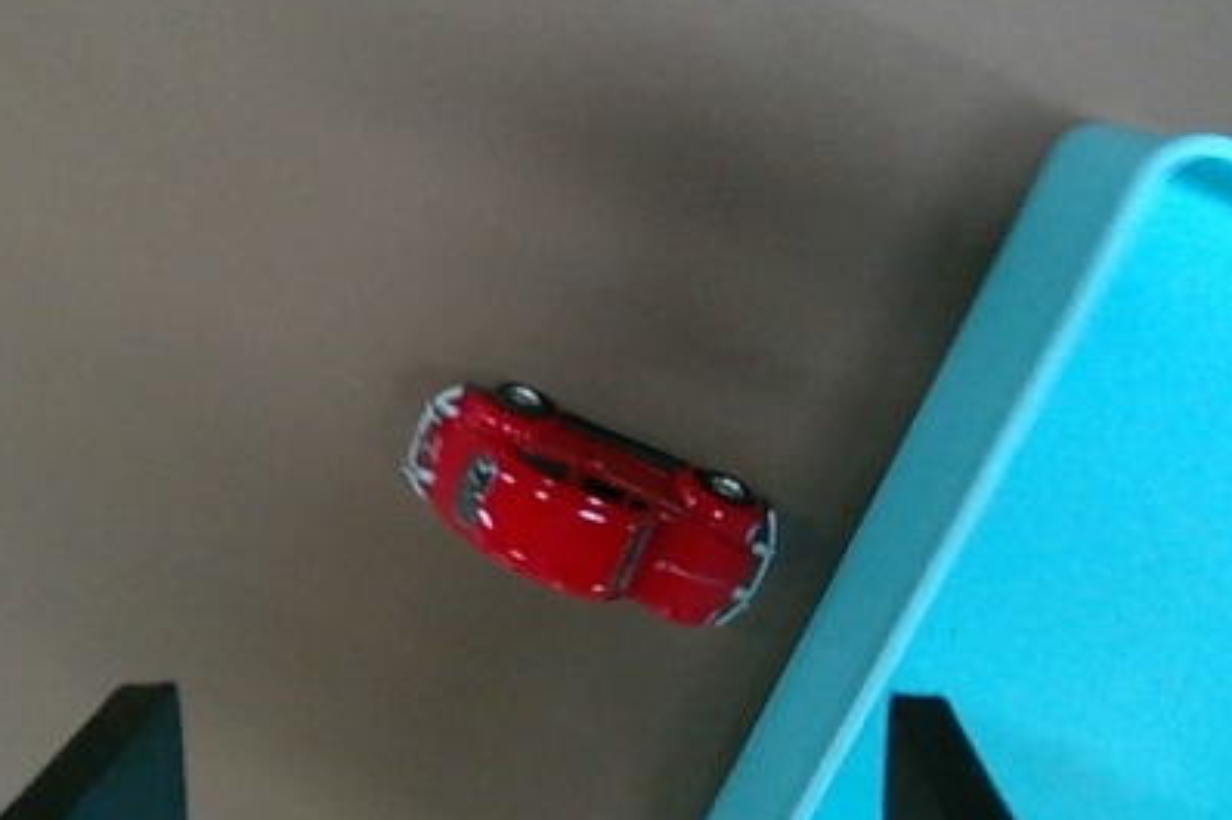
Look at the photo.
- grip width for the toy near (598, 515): 5.0 cm
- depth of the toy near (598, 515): 34.6 cm
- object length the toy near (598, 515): 11.7 cm
